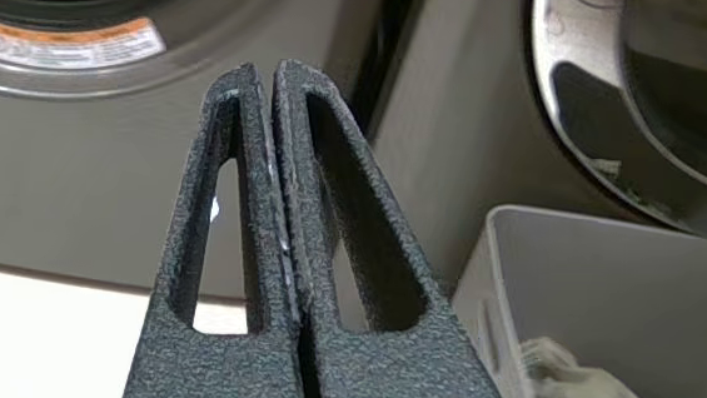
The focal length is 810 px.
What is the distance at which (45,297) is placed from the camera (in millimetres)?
984

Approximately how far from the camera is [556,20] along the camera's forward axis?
746 millimetres

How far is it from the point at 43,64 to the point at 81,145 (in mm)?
101

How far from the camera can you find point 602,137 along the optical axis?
0.82 meters

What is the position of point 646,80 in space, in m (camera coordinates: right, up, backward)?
(0.256, 0.109, -0.784)

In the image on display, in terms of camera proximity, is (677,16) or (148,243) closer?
(677,16)

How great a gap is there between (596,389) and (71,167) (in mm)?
617

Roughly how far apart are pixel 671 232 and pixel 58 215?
65.3 cm

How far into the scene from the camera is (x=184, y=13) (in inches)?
31.34

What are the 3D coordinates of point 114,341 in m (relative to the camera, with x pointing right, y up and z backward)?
(-0.285, -0.169, -0.966)

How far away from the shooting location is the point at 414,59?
0.81m

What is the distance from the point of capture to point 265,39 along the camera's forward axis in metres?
0.79

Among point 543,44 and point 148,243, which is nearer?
point 543,44

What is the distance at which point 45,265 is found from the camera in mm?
978

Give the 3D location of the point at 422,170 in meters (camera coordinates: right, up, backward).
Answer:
(0.067, 0.032, -0.872)

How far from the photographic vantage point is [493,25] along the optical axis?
2.495 ft

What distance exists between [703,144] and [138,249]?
0.60 meters

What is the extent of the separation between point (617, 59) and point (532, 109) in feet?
0.29

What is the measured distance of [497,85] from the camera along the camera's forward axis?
800 mm

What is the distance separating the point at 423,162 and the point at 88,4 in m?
0.38
